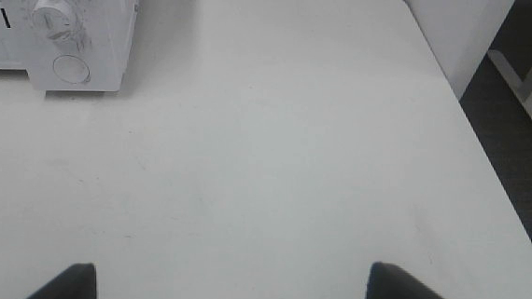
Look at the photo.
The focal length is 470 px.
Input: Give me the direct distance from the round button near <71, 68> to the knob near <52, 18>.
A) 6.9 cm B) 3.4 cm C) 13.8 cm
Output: A
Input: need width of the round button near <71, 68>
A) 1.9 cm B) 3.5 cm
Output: B
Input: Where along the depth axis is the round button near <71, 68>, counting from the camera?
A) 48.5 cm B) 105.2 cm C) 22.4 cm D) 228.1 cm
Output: A
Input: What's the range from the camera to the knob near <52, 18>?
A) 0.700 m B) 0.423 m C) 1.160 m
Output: B
